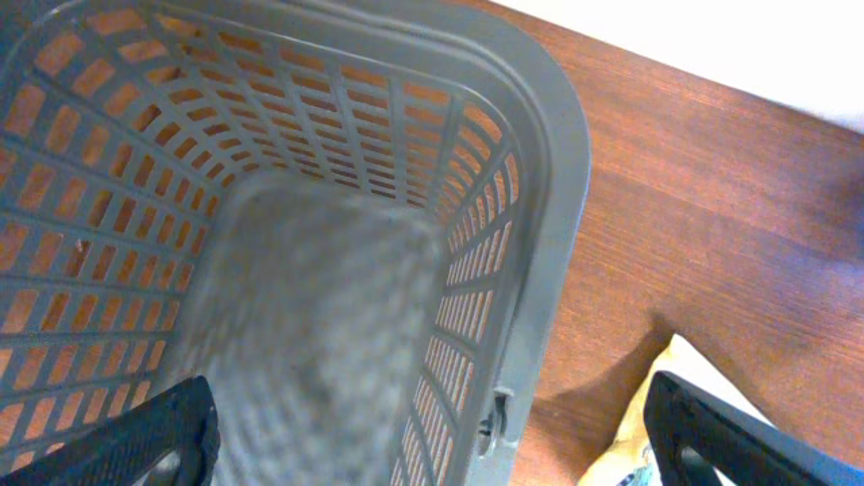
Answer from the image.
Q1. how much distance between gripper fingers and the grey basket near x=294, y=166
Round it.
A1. The fingertips are 14 inches from the grey basket near x=294, y=166.

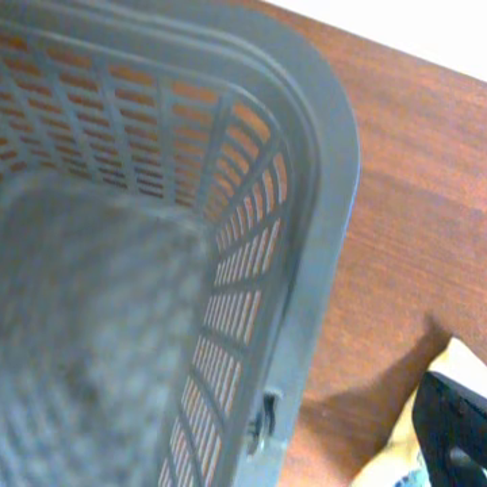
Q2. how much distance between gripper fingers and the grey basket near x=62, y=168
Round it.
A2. The fingertips are 14 inches from the grey basket near x=62, y=168.

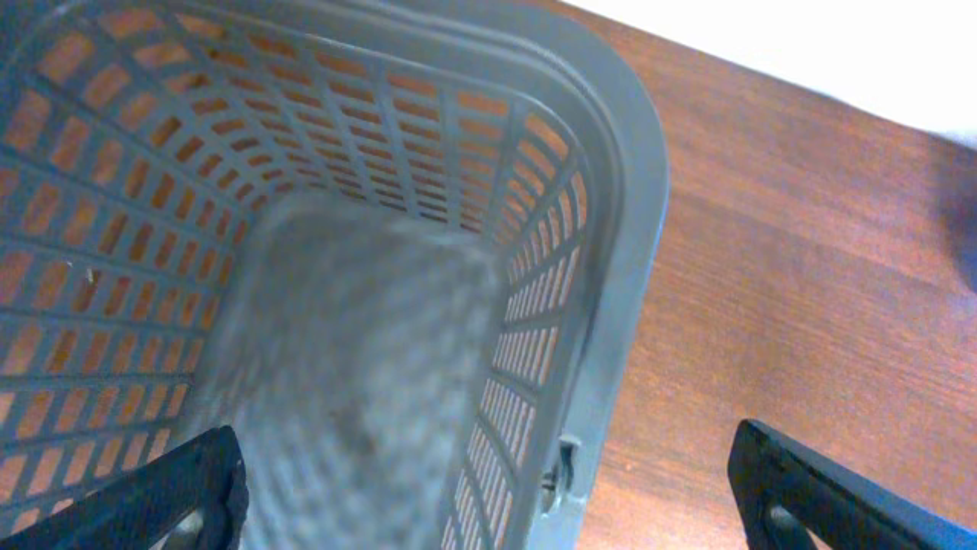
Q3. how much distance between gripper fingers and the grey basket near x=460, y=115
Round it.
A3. The fingertips are 7 inches from the grey basket near x=460, y=115.

